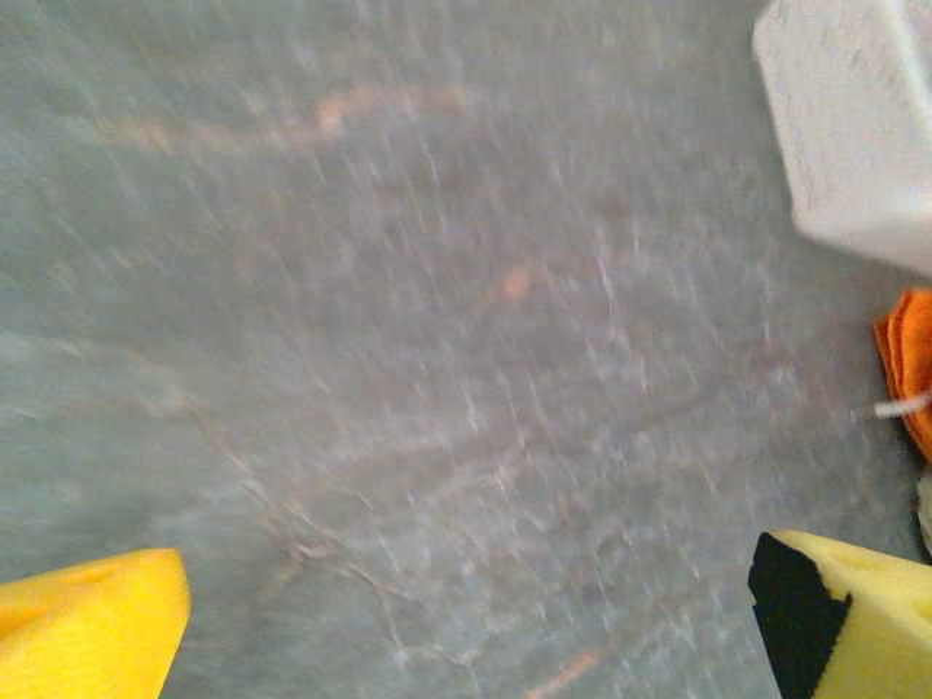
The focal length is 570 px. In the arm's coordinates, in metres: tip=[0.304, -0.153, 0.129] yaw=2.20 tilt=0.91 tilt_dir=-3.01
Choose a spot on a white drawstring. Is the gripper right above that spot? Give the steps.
White drawstring: pixel (893, 411)
Spot straight below the gripper: (281, 551)
Offset right in the picture ≈ 0.419 m
Offset up in the picture ≈ 0.090 m
Picture right, in the arm's axes = (cos(yaw), sin(yaw)) = (cos(2.20), sin(2.20)) = (-0.589, 0.808)
Picture up, in the arm's axes = (-sin(yaw), cos(yaw)) = (-0.808, -0.589)
Move = offset right × picture right + offset up × picture up = 0.419 × (-0.589, 0.808) + 0.090 × (-0.808, -0.589) = (-0.320, 0.286) m
Target = tip + move = (0.304, -0.153) + (-0.320, 0.286) = (-0.016, 0.133) m
Distance to move = √((-0.320)² + 0.286²) = 0.429 m
Lined up (within 0.02 m)? 0.429 ≥ 0.02, so no
